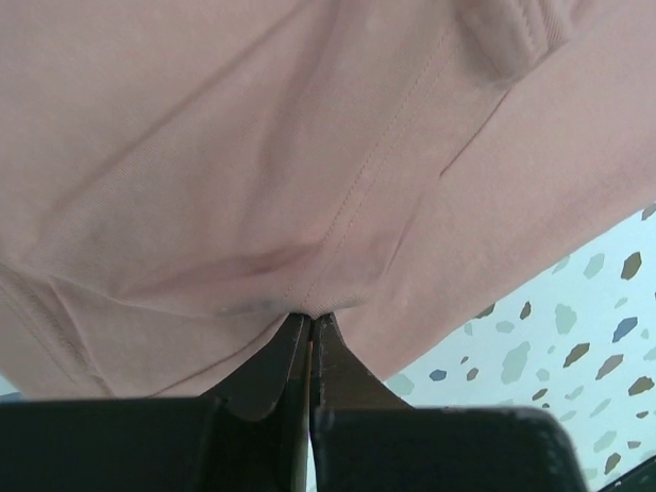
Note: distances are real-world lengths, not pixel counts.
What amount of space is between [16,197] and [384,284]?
13.8 cm

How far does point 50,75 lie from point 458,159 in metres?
0.145

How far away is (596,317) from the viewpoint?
22.4cm

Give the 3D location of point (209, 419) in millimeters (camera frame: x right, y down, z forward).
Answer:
(-10, 15, 36)

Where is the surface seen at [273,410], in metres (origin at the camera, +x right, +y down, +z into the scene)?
(-0.008, 0.024, 0.061)

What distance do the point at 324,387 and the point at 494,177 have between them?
0.130 m

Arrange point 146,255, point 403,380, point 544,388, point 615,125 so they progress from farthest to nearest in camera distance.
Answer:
1. point 544,388
2. point 403,380
3. point 615,125
4. point 146,255

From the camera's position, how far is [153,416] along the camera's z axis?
0.033m

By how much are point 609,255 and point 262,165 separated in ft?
0.597

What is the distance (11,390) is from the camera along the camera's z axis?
0.166 m

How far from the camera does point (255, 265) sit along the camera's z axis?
0.162 metres

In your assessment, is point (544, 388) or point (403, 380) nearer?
point (403, 380)

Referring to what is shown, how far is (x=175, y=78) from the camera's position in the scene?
0.444ft

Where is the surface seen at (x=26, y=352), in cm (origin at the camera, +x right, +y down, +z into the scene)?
(-11.5, 4.0, 15.8)

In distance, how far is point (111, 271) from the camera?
151 millimetres

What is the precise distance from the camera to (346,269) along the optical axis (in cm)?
16.5

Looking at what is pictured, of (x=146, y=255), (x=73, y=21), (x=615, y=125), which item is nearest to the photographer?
(x=73, y=21)

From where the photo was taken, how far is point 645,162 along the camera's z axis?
0.600 feet

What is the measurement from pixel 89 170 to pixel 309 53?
8.4 cm

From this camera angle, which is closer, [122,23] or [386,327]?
[122,23]

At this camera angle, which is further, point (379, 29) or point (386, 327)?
point (386, 327)

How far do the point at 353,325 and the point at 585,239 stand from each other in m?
0.118

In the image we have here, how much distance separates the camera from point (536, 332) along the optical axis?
0.715ft
